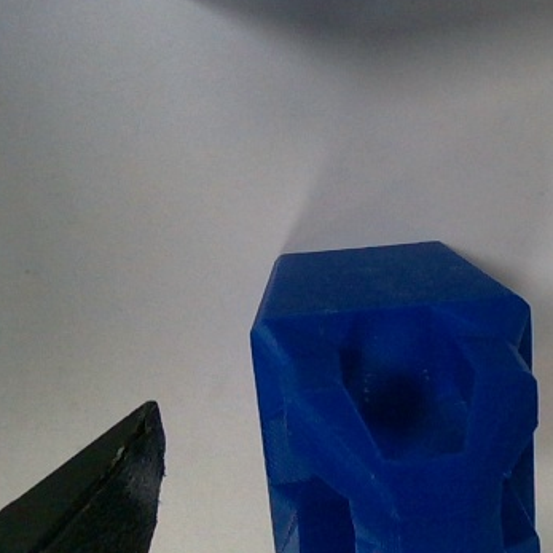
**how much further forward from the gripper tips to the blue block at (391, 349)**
0.6 cm.

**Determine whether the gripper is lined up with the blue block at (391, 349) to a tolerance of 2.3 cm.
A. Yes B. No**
A.

